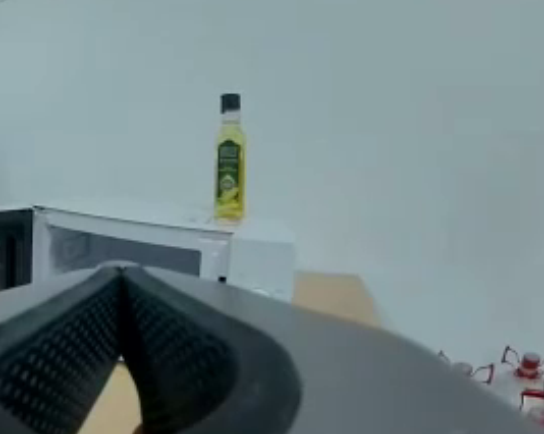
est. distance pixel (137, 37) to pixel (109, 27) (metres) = 0.17
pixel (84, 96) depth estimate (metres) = 1.09
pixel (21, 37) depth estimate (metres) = 1.05
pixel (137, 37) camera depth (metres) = 1.04
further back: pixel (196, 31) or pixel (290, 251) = pixel (196, 31)
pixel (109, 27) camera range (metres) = 1.04
